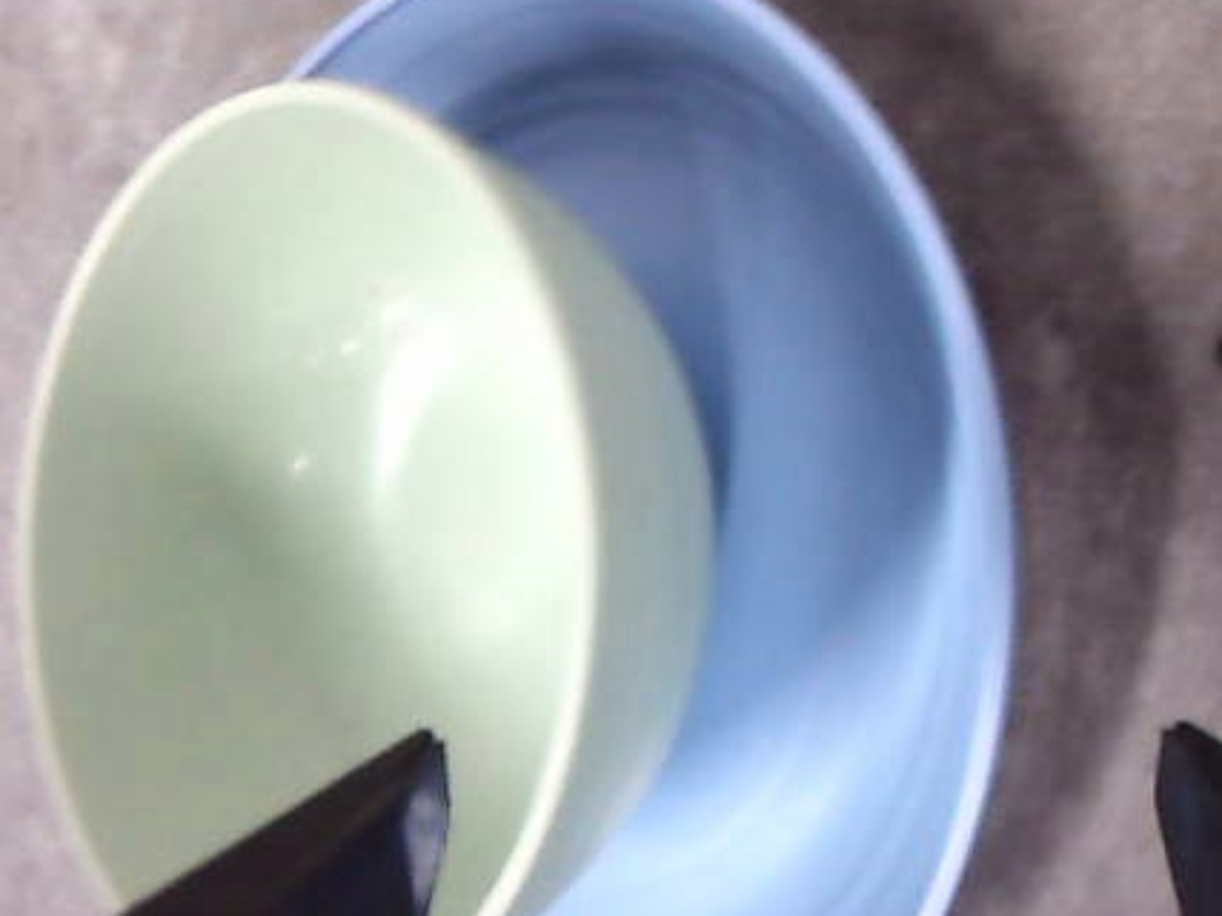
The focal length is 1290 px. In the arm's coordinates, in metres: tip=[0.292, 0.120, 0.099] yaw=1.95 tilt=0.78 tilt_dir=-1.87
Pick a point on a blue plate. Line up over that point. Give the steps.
Blue plate: pixel (937, 634)
Going straight down, the gripper lands at: (1114, 711)
Gap right in the picture ≈ -0.022 m
Gap up in the picture ≈ 0.010 m
Picture right, in the arm's axes = (cos(yaw), sin(yaw)) = (cos(1.95), sin(1.95)) = (-0.370, 0.929)
Picture up, in the arm's axes = (-sin(yaw), cos(yaw)) = (-0.929, -0.370)
Move = gap right × picture right + gap up × picture up = -0.022 × (-0.370, 0.929) + 0.010 × (-0.929, -0.370) = (-0.001, -0.024) m
New position = tip + move = (0.292, 0.120) + (-0.001, -0.024) = (0.291, 0.096) m
Length of the move = √((-0.001)² + (-0.024)²) = 0.024 m
Already lined up (within 0.02 m)? 0.024 ≥ 0.02, so no
